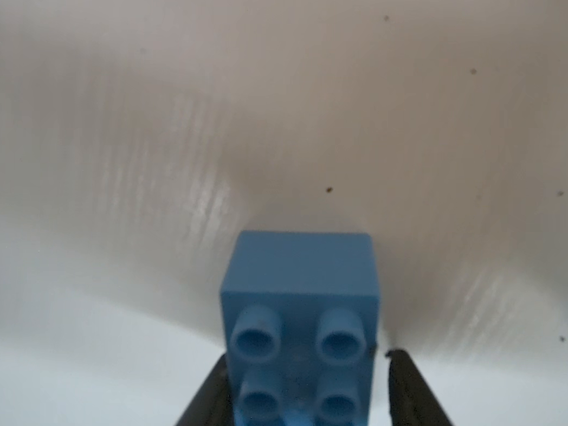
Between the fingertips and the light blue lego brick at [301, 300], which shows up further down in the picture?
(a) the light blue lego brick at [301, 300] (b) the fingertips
b
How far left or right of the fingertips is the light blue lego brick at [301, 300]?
0.1cm to the left
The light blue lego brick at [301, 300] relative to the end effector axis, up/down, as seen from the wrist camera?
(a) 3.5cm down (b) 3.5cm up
b
